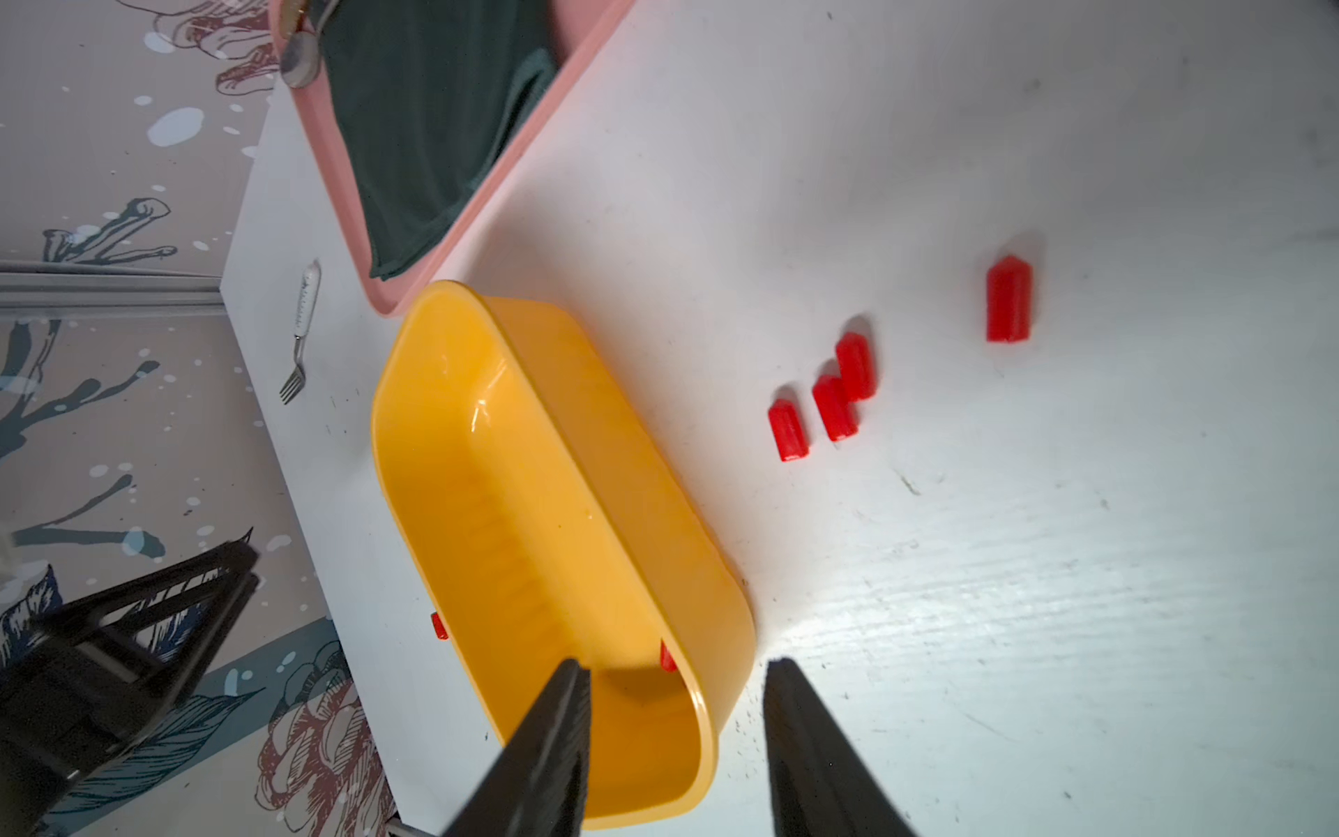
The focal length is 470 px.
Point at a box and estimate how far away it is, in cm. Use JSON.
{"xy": [522, 508], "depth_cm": 30.9}
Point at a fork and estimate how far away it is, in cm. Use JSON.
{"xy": [299, 325], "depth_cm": 48.6}
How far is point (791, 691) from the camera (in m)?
0.083
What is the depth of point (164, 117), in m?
0.461
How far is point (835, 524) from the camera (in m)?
0.195
